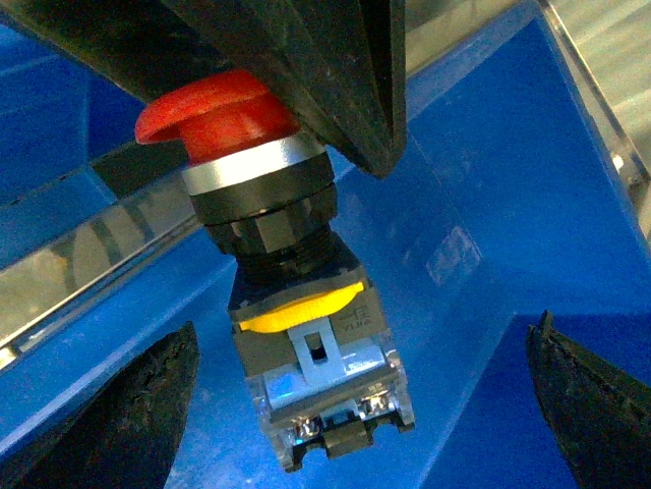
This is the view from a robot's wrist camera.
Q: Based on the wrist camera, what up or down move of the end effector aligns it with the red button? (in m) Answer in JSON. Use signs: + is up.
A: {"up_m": 0.054}
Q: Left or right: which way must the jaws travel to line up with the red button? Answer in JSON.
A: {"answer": "left"}
